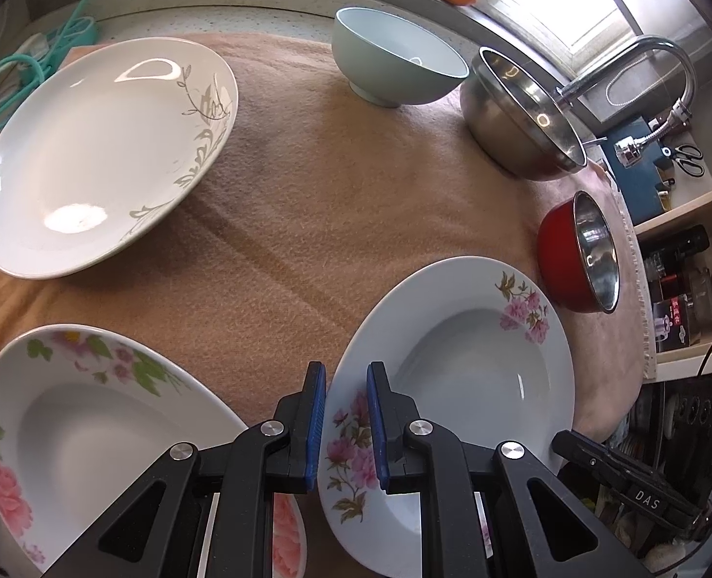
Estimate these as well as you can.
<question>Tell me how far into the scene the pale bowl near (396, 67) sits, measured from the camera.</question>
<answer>Roughly 15.1 centimetres.</answer>
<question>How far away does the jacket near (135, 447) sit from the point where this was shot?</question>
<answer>No jacket in view, so I can't say.</answer>
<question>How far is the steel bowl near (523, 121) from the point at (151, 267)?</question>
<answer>Best guess: 25.9 centimetres.</answer>
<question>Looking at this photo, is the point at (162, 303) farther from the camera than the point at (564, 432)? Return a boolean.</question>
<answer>False</answer>
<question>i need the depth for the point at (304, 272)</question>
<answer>15.3 centimetres or so.</answer>
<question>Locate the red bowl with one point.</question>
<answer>(577, 252)</answer>
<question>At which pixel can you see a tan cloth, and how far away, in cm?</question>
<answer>(304, 242), 15.6 centimetres</answer>
